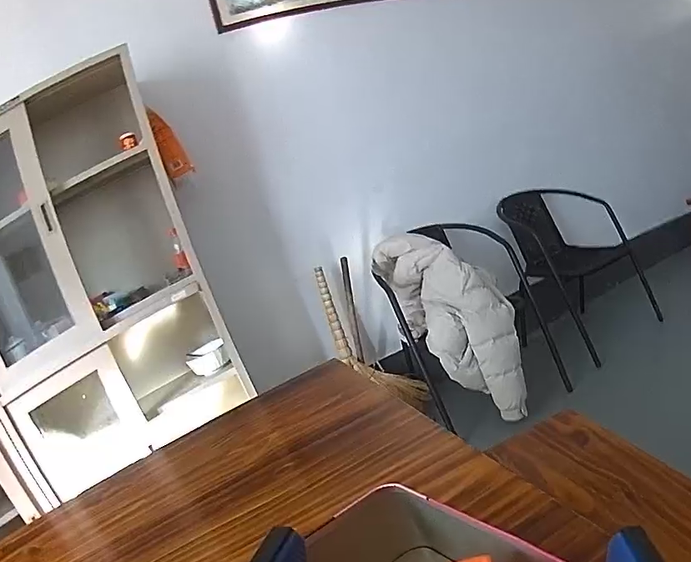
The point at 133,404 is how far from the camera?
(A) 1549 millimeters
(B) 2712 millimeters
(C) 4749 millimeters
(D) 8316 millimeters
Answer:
(A)
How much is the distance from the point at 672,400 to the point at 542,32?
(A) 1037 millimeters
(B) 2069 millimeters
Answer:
(B)
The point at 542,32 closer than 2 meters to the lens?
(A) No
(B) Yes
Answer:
(A)
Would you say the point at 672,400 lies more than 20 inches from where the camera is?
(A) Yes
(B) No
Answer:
(A)
